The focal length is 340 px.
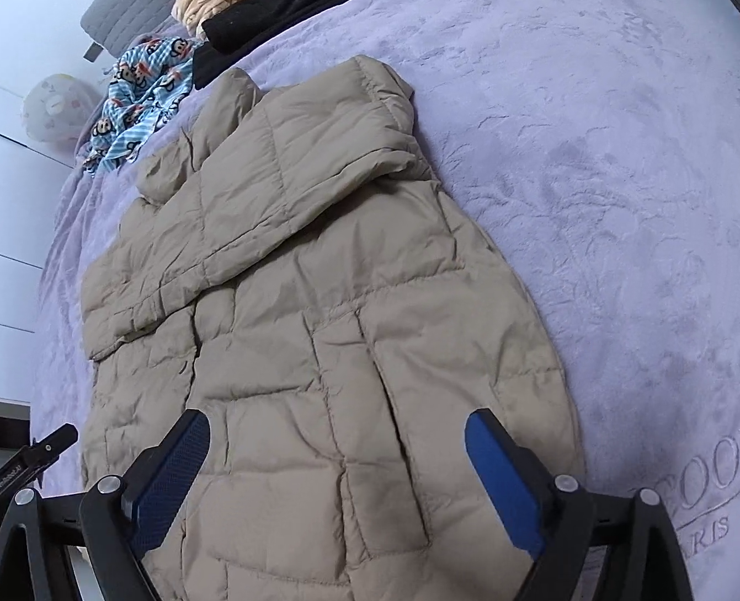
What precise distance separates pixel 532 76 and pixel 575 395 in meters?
0.24

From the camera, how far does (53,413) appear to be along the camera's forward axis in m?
0.49

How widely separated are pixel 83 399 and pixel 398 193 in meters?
0.59

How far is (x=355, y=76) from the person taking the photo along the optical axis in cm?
25.1

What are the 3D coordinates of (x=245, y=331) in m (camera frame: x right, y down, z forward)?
(-0.094, 0.023, 0.247)

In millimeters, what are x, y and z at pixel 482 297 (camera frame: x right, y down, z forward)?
(59, -2, 173)

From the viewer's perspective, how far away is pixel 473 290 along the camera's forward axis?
0.578 ft

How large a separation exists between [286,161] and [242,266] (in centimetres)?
8.8

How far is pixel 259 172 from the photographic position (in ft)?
0.82

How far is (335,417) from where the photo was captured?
0.18m

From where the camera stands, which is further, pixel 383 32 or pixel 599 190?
pixel 383 32

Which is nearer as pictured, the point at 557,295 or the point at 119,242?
the point at 557,295

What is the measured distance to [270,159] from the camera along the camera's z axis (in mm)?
250

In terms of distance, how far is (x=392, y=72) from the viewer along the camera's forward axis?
250 mm

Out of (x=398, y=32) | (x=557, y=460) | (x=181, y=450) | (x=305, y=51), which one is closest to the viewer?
(x=181, y=450)

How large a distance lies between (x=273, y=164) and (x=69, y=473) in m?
0.64

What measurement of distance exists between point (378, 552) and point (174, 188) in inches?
16.91

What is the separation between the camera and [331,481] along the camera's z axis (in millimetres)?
165

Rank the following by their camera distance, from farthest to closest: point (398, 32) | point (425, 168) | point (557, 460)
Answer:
point (398, 32) > point (425, 168) > point (557, 460)

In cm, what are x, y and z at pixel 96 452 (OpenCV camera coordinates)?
(-34.5, 19.2, 29.7)

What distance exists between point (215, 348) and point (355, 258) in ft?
0.47

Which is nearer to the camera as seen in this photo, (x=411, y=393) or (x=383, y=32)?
(x=411, y=393)

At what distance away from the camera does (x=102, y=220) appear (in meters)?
0.56
